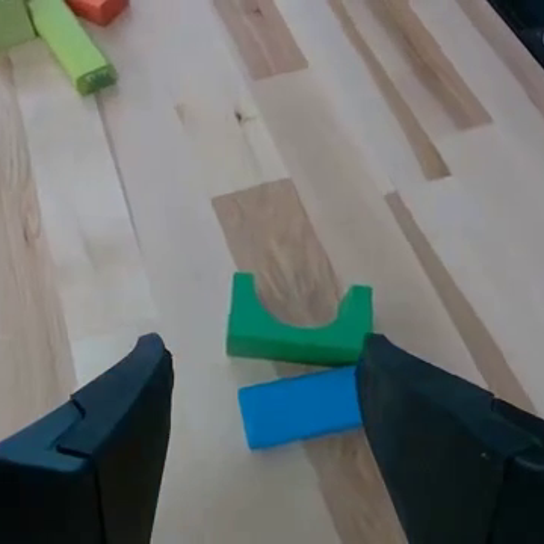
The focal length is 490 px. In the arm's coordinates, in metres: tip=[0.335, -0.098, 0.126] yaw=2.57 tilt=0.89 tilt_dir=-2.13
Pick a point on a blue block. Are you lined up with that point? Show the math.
Blue block: at (295, 408)
Where the gripper would land if it went straight down: (248, 459)
Error right in the image ≈ 0.020 m
Error up in the image ≈ 0.017 m
Image right, in the arm's axes = (cos(yaw), sin(yaw)) = (cos(2.57), sin(2.57)) = (-0.841, 0.541)
Image up, in the arm's axes = (-sin(yaw), cos(yaw)) = (-0.541, -0.841)
Move = error right × image right + error up × image up = 0.020 × (-0.841, 0.541) + 0.017 × (-0.541, -0.841) = (-0.026, -0.003) m
Goal = tip + move = (0.335, -0.098) + (-0.026, -0.003) = (0.309, -0.101) m
Length of the move = √((-0.026)² + (-0.003)²) = 0.026 m
Lined up (within 0.02 m)? 0.026 ≥ 0.02, so no
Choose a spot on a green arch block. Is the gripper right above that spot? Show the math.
Green arch block: at (298, 343)
Where the gripper would land if it went straight down: (248, 459)
Error right in the image ≈ 0.021 m
Error up in the image ≈ 0.040 m
Image right, in the arm's axes = (cos(yaw), sin(yaw)) = (cos(2.57), sin(2.57)) = (-0.841, 0.541)
Image up, in the arm's axes = (-sin(yaw), cos(yaw)) = (-0.541, -0.841)
Move = error right × image right + error up × image up = 0.021 × (-0.841, 0.541) + 0.040 × (-0.541, -0.841) = (-0.039, -0.022) m
Goal = tip + move = (0.335, -0.098) + (-0.039, -0.022) = (0.296, -0.120) m
Length of the move = √((-0.039)² + (-0.022)²) = 0.045 m
Lined up (within 0.02 m)? 0.045 ≥ 0.02, so no
